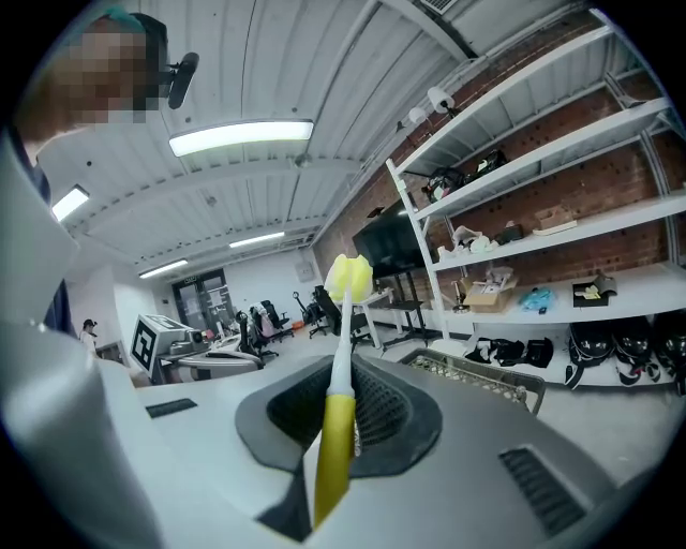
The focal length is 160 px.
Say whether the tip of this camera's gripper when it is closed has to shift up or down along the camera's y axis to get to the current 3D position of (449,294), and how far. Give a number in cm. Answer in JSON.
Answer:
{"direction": "down", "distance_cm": 19.5}

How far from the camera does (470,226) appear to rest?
129.5 centimetres

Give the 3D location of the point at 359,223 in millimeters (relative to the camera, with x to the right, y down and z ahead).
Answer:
(290, -898, 2840)

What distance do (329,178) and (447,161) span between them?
6.424 ft

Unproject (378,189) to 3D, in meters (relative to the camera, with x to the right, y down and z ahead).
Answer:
(0.523, -1.245, 2.213)

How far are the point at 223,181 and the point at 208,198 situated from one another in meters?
0.69

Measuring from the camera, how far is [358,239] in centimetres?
225.1

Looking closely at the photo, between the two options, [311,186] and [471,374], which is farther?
[311,186]

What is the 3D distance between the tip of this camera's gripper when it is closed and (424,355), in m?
0.82

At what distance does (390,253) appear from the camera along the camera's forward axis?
5.878 ft

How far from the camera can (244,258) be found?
13.675 feet

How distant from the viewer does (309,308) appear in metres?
3.51

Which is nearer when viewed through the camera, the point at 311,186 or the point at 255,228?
the point at 311,186

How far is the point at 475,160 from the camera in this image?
40.48 inches

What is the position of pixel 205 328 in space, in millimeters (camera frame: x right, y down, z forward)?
(-4043, 1619, 3758)

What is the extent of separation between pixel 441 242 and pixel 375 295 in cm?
115.9

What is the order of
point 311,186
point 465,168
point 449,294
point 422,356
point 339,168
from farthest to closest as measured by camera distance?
point 311,186
point 339,168
point 449,294
point 465,168
point 422,356

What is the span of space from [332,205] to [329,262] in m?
1.56

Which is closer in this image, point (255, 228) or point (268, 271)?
point (255, 228)

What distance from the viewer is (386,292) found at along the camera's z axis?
232.5 centimetres

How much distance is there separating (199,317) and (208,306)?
0.45 metres

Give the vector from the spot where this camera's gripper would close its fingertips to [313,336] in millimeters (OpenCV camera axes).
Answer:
(-694, 1418, 3513)

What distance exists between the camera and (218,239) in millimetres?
2886

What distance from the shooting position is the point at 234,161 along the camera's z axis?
1478 mm

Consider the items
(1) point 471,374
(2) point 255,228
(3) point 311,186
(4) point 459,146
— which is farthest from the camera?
(2) point 255,228

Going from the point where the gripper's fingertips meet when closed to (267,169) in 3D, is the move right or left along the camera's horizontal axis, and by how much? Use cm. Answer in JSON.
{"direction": "left", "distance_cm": 90.9}

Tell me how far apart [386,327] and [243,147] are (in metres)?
3.34
